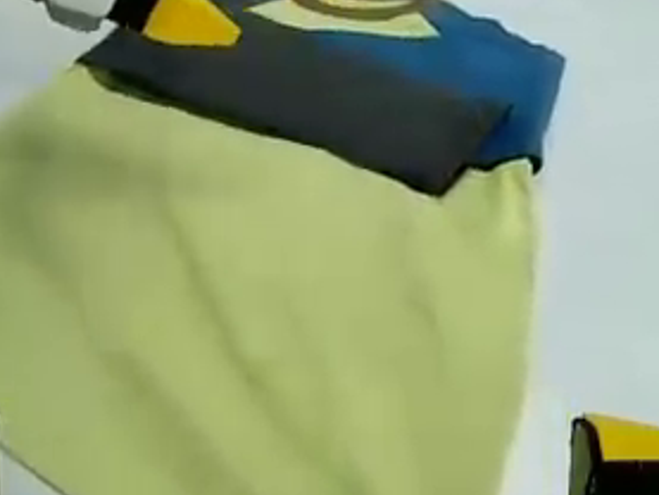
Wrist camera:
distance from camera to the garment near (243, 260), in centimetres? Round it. Somewhere near 23 cm.
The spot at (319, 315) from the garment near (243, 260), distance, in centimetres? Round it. Just about 5 cm.
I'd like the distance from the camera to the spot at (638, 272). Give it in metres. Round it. Maybe 0.22 m.
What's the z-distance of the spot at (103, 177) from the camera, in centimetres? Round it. About 27 cm.
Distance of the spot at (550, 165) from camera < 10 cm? no
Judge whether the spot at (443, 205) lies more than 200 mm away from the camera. yes
